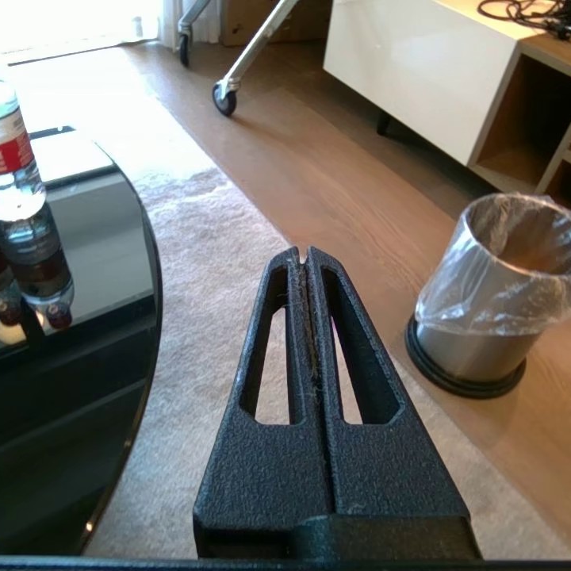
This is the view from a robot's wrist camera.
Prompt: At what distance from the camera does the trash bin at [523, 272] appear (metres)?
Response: 0.727 metres

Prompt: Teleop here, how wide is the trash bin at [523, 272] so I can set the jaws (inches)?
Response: 7.4 inches

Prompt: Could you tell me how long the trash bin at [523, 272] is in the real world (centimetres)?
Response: 36.2 centimetres

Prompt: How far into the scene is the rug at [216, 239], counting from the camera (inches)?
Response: 47.0 inches

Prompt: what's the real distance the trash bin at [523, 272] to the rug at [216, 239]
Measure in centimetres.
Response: 66.9 centimetres

